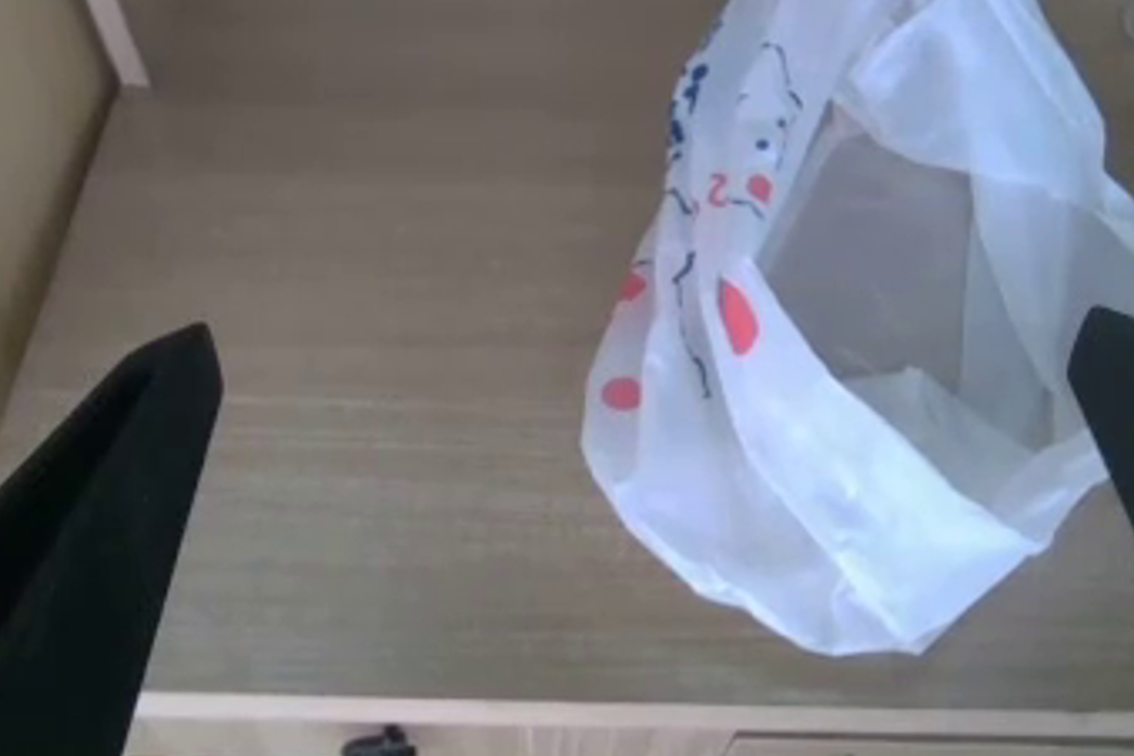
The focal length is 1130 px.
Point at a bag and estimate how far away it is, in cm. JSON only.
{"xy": [841, 449], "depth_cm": 36.5}
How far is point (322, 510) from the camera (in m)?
0.452
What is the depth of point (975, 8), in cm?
51.3
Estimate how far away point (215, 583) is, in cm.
43.5
